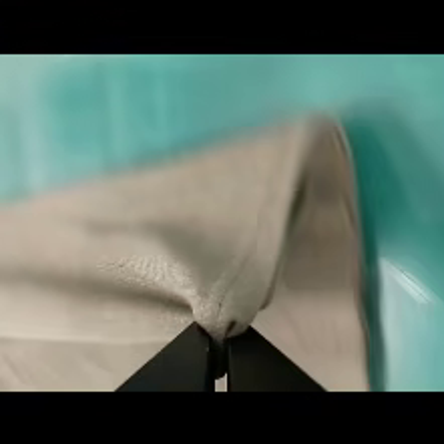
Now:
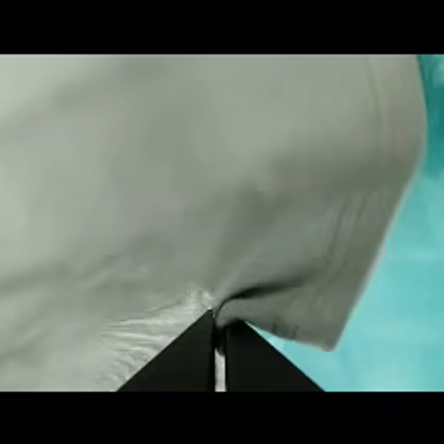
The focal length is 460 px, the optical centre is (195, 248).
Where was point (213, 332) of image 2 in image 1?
on the gripper
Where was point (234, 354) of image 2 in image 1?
on the gripper
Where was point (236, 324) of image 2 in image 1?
on the gripper
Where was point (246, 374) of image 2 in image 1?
on the gripper
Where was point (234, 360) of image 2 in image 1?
on the gripper
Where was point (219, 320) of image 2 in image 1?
on the gripper
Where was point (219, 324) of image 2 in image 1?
on the gripper
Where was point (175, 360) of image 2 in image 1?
on the gripper
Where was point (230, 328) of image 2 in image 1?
on the gripper
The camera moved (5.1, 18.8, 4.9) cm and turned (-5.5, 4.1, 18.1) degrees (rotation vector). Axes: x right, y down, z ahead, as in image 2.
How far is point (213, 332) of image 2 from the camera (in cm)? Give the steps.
In image 1: it moves with the camera, so can't triangulate
Estimated depth ≈ 14.3 cm
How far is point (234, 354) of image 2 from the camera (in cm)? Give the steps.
In image 1: it moves with the camera, so can't triangulate
Estimated depth ≈ 12.6 cm
